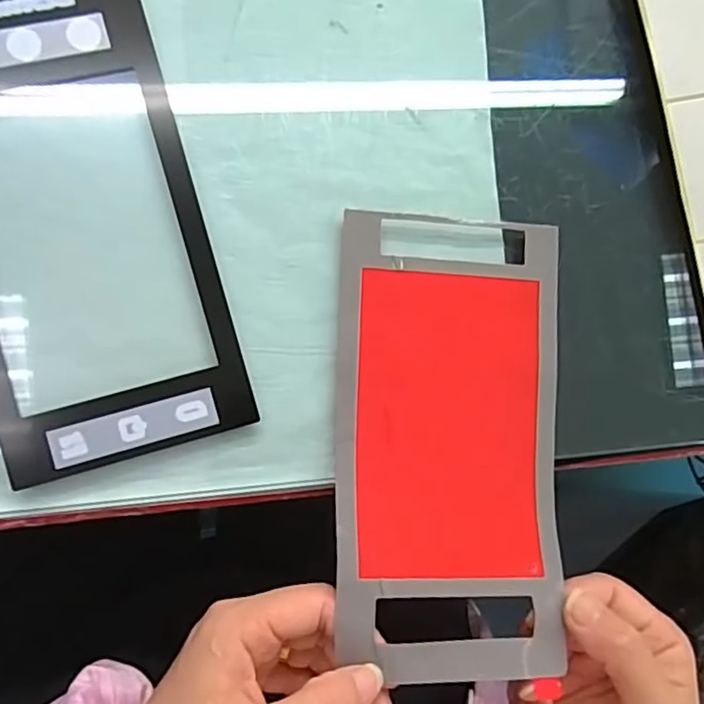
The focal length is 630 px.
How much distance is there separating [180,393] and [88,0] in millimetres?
171

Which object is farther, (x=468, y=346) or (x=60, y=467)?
(x=468, y=346)

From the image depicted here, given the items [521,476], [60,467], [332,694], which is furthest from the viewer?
[521,476]

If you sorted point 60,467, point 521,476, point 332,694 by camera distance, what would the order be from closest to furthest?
point 332,694 → point 60,467 → point 521,476

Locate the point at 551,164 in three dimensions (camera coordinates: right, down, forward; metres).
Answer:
(0.093, -0.086, 0.301)

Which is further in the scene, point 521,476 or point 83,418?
point 521,476

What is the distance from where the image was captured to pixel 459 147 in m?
0.302

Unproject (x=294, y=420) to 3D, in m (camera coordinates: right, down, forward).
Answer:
(-0.025, 0.031, 0.273)

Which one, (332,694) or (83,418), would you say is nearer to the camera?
(332,694)

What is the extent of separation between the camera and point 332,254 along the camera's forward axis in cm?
28.5

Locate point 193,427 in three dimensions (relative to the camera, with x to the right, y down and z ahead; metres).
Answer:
(-0.066, 0.033, 0.258)

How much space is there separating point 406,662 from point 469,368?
128mm

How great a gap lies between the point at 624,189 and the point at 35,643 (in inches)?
17.59

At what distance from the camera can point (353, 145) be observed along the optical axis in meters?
0.289

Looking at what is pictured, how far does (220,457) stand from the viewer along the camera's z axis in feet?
0.875

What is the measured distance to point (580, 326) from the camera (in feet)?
0.954

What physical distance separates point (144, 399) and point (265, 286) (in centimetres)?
7.1

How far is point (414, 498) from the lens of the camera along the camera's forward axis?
10.56 inches

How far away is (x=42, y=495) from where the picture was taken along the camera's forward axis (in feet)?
0.822

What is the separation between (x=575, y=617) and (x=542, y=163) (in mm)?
204

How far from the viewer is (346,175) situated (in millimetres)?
287

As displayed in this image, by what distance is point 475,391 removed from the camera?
0.932 ft

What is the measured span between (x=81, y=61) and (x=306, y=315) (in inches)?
5.58
